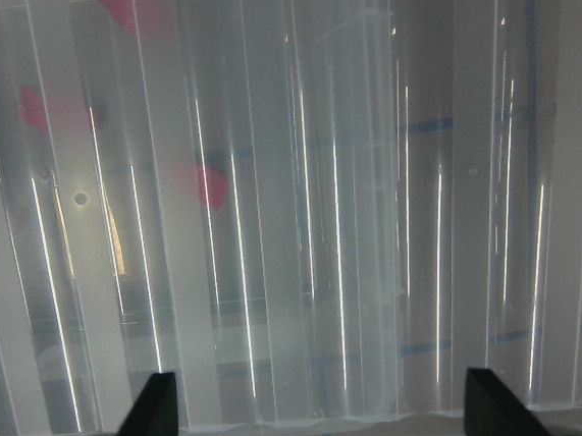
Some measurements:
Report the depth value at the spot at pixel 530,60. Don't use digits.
Eighteen inches.
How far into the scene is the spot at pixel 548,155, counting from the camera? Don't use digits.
Nineteen inches.
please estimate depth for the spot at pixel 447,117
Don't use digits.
Eighteen inches.
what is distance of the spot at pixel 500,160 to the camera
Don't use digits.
Nineteen inches.
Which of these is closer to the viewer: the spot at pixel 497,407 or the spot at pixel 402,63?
The spot at pixel 497,407.
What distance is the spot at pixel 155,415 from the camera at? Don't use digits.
Five inches.
